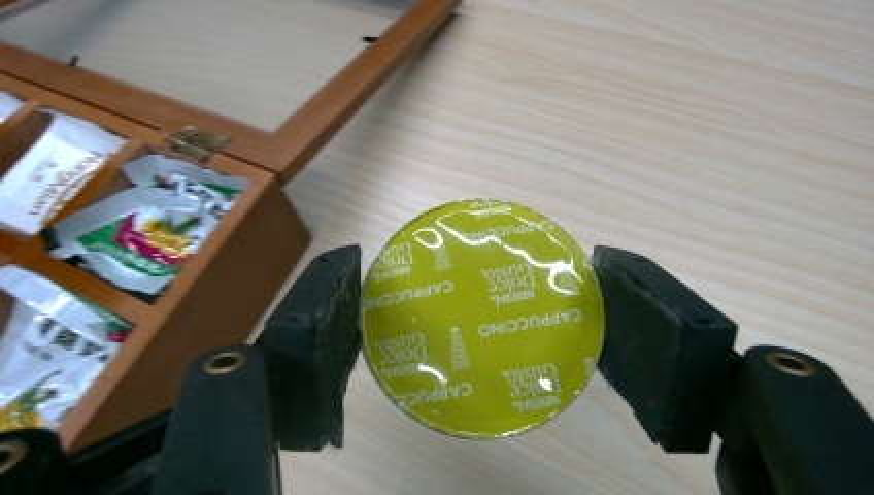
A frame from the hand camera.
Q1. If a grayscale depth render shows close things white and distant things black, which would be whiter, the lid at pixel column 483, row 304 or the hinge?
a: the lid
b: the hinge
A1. a

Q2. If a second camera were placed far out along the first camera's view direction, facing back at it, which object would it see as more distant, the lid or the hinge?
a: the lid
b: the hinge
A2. a

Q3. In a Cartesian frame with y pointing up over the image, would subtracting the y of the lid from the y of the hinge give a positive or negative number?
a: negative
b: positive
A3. b

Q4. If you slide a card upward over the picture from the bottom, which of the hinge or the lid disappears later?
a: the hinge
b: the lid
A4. a

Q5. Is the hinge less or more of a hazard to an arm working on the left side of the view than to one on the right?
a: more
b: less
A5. a

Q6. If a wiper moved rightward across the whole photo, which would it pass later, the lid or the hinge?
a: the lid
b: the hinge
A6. a

